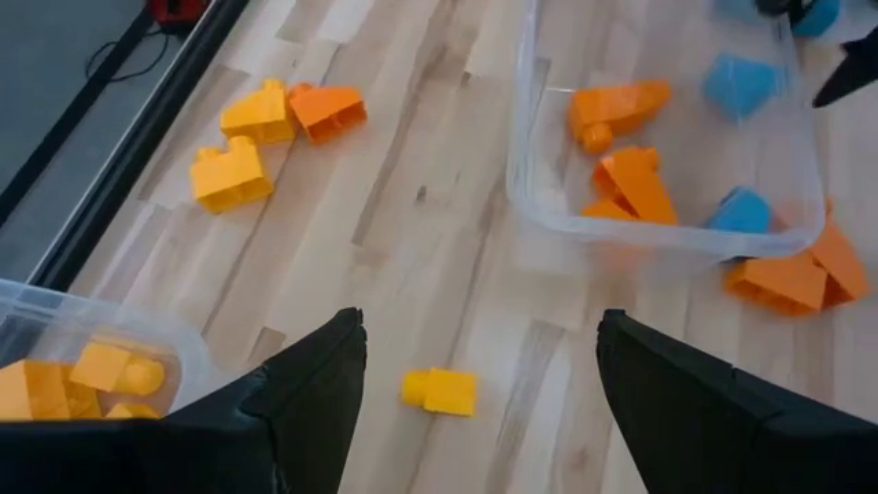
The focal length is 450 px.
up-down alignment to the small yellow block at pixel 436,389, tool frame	down by 6.3 inches
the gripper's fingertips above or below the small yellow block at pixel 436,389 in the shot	above
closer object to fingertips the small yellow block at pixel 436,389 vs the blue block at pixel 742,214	the small yellow block
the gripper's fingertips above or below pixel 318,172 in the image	below
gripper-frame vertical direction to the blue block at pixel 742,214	down
